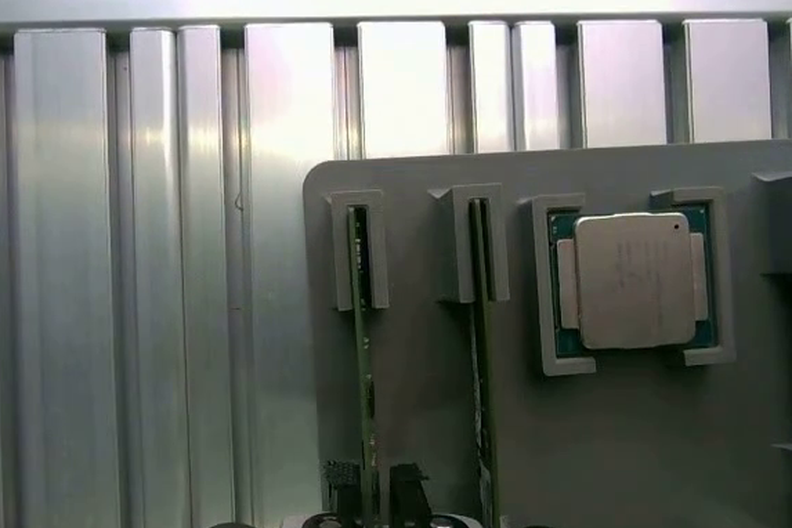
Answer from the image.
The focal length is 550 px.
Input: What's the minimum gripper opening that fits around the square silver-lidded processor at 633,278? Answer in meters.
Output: 0.037
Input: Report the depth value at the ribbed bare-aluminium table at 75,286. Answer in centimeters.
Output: 18.6
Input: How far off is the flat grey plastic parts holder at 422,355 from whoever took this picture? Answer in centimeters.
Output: 18.3
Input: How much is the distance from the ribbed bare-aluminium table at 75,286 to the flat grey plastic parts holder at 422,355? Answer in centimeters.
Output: 12.1
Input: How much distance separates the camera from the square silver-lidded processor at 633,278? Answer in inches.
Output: 6.8
